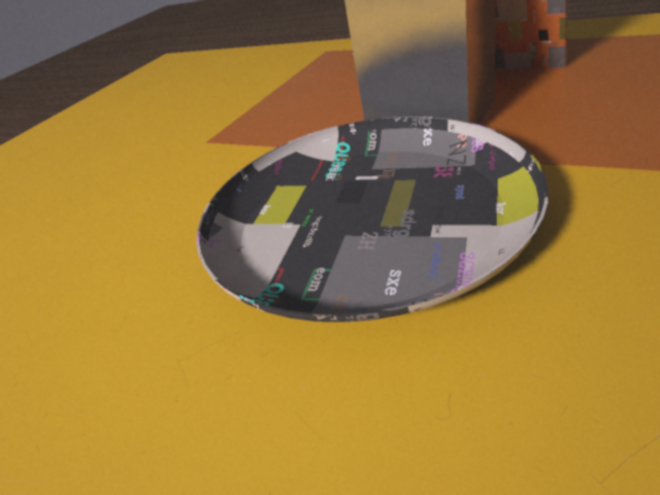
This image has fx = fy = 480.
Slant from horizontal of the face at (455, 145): 29°
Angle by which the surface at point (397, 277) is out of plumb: 90°
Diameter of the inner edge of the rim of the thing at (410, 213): 187 mm
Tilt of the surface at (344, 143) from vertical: 58°
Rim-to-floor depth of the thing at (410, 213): 16 mm
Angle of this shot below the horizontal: 37°
